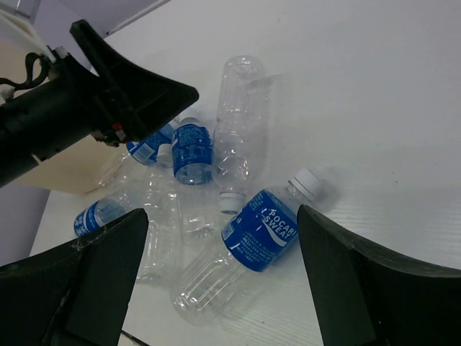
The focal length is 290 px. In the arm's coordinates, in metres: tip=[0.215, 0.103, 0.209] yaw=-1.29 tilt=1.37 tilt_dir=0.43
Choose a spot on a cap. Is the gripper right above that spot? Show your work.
Cap: pixel (305, 180)
Going straight down, the gripper lands at: (338, 259)
Error right in the image ≈ -0.011 m
Error up in the image ≈ 0.077 m
Image right, in the arm's axes = (cos(yaw), sin(yaw)) = (cos(-1.29), sin(-1.29)) = (0.277, -0.961)
Image up, in the arm's axes = (-sin(yaw), cos(yaw)) = (0.961, 0.277)
Move = error right × image right + error up × image up = -0.011 × (0.277, -0.961) + 0.077 × (0.961, 0.277) = (0.071, 0.032) m
New position = tip + move = (0.215, 0.103) + (0.071, 0.032) = (0.286, 0.135) m
Length of the move = √(0.071² + 0.032²) = 0.078 m
Lined up (within 0.02 m)? 0.078 ≥ 0.02, so no
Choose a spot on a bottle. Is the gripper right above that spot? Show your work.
Bottle: pixel (256, 237)
Going straight down, the gripper lands at: (338, 259)
Error right in the image ≈ -0.059 m
Error up in the image ≈ 0.019 m
Image right, in the arm's axes = (cos(yaw), sin(yaw)) = (cos(-1.29), sin(-1.29)) = (0.277, -0.961)
Image up, in the arm's axes = (-sin(yaw), cos(yaw)) = (0.961, 0.277)
Move = error right × image right + error up × image up = -0.059 × (0.277, -0.961) + 0.019 × (0.961, 0.277) = (0.002, 0.062) m
New position = tip + move = (0.215, 0.103) + (0.002, 0.062) = (0.217, 0.165) m
Length of the move = √(0.002² + 0.062²) = 0.062 m
Lined up (within 0.02 m)? 0.062 ≥ 0.02, so no
